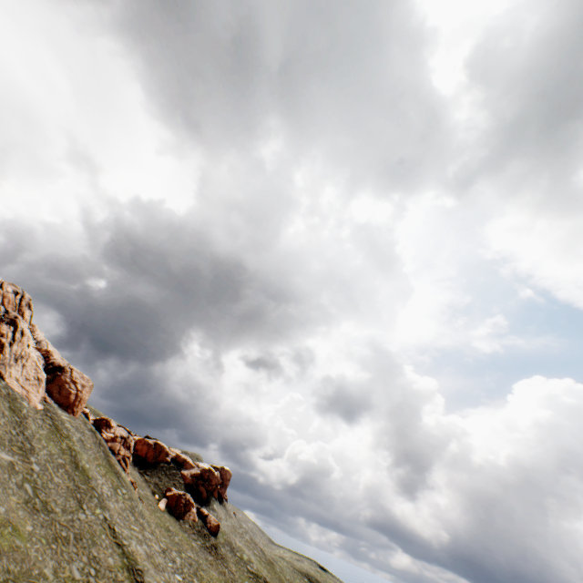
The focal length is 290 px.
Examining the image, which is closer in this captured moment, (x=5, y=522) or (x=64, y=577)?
(x=5, y=522)

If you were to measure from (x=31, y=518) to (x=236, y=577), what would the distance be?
4268 cm

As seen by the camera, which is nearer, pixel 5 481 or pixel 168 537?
pixel 5 481

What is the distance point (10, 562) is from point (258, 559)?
62.7 metres

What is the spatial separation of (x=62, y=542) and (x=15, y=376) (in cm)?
2260

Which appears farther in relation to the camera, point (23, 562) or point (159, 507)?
point (159, 507)

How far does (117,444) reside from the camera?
50438mm

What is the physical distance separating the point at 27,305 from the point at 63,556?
5260cm

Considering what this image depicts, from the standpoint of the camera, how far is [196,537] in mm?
52562

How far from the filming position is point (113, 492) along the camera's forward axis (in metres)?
38.6

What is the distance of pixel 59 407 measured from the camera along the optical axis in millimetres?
43469

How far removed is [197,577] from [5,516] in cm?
3323

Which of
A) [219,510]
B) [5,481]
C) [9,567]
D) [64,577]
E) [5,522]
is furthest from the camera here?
[219,510]

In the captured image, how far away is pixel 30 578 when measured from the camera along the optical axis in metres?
20.3

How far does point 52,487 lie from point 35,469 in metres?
2.51

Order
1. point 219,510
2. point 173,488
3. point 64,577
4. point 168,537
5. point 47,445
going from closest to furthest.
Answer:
point 64,577, point 47,445, point 168,537, point 173,488, point 219,510

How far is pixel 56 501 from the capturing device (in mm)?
28453

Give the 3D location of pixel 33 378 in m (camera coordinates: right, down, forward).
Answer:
(-35.58, 11.98, 40.16)

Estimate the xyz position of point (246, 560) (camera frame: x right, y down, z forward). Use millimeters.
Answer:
(-9122, 54454, 58969)

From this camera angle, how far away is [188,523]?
5453 centimetres

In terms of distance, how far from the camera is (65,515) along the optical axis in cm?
2805

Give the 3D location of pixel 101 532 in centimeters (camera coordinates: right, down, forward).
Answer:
(-1974, 2504, 3030)

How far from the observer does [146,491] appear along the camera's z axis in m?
52.9
